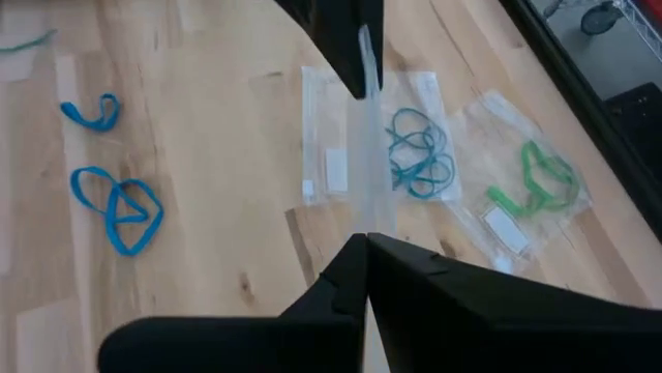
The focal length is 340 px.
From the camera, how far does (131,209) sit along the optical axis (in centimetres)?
29.8

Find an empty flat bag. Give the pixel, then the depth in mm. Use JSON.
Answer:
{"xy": [330, 135], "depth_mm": 347}

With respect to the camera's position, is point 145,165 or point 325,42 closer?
point 325,42

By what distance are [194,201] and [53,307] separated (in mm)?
133

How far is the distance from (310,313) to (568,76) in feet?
1.536

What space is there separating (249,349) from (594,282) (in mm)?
394

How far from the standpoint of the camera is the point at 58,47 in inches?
13.77

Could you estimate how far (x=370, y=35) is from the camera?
126 millimetres

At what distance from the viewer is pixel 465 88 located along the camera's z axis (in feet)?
1.277

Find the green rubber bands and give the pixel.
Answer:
[538, 178]

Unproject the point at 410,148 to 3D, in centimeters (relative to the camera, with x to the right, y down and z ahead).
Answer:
(8.0, -4.2, 35.1)

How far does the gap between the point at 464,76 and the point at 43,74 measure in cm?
45.3

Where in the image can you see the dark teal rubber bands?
(420,150)

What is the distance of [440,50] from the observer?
0.406m

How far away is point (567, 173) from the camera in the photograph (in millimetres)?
358

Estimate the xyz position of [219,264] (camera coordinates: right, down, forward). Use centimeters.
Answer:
(-9.8, 6.5, 28.9)

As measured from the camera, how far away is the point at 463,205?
0.333 m

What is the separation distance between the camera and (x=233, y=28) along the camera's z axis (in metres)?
0.383

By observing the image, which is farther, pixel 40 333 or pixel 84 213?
pixel 84 213
